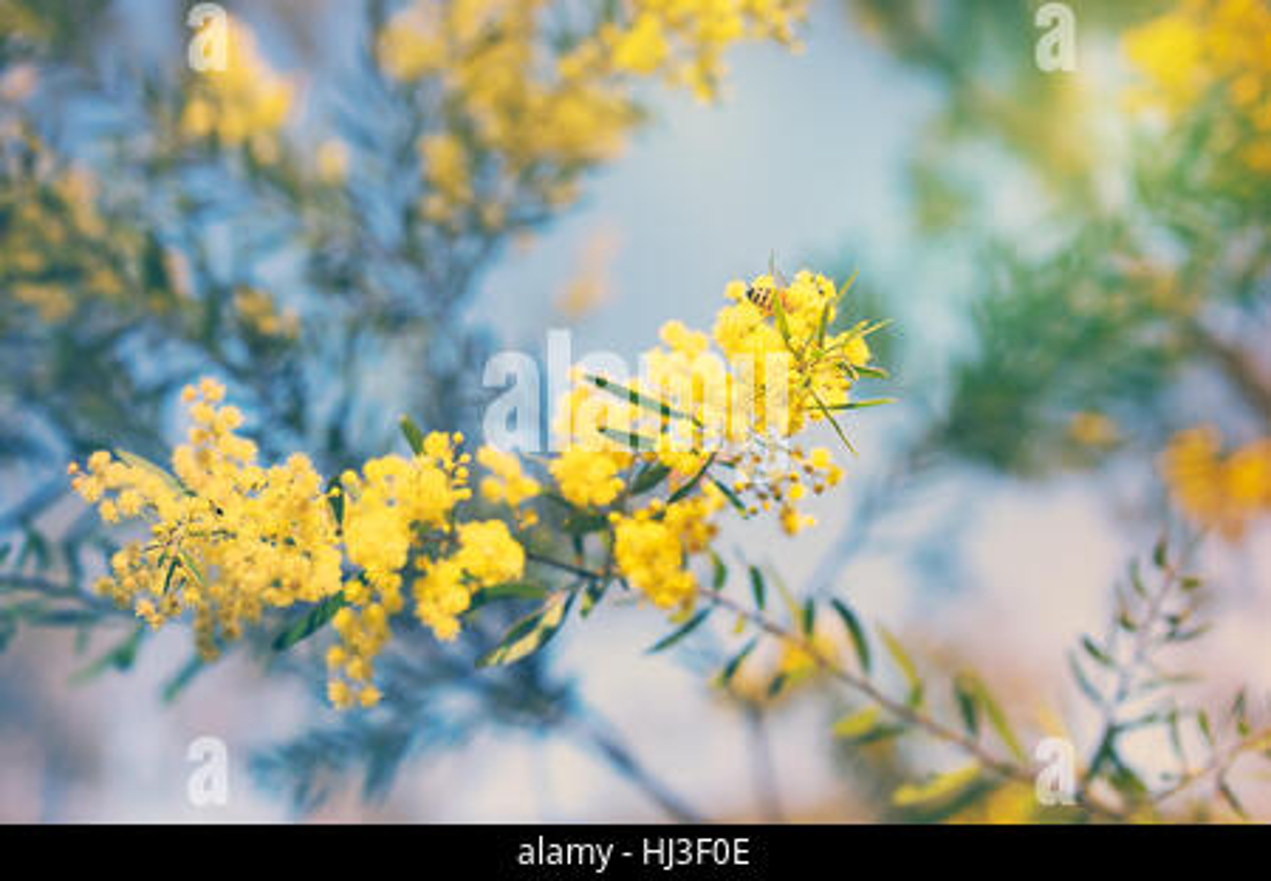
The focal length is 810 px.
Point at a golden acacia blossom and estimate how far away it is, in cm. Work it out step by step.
Position in the image: (427, 492)
Edge pixels: (105, 588), (868, 368)
Apparent span = sqrt((868 - 105)^2 + (588 - 368)^2) = 794 px
Physical span ≈ 26.3 cm
Distance from the camera = focal length * physical span / apparent span = 810 * 26.3 / 794 = 26.8 cm
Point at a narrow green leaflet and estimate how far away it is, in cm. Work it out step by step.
Position in the image: (636, 396)
Edge pixels: (583, 376), (693, 422)
Apparent span = sqrt((693 - 583)^2 + (422 - 376)^2) = 119 px
Physical span ≈ 3.8 cm
Distance from the camera = focal length * physical span / apparent span = 810 * 3.8 / 119 = 25.9 cm
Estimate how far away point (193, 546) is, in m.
0.266
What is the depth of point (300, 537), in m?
0.268
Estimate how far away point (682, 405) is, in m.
0.261
